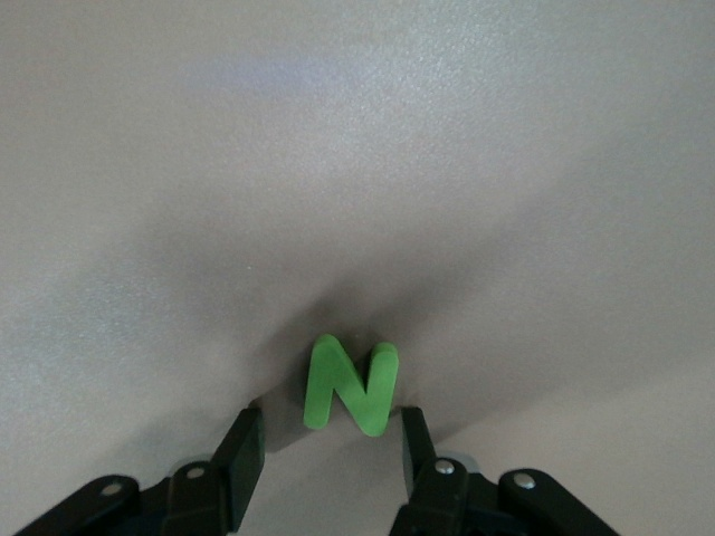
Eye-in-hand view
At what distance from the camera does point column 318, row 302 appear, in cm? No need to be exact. ~15 cm
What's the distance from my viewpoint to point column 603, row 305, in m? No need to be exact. ~0.15 m
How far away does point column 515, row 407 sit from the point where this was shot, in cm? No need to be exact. ~16 cm
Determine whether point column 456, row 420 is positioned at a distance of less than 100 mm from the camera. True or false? false
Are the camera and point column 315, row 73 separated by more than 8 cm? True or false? true
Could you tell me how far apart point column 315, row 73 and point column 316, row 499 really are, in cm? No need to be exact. ~15 cm
